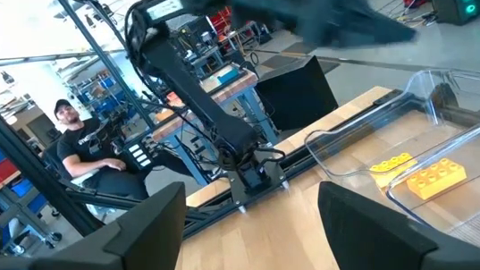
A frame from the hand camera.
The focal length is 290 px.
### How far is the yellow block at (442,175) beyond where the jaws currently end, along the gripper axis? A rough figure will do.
25cm

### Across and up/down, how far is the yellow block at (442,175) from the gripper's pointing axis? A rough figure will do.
right by 28cm / down by 12cm

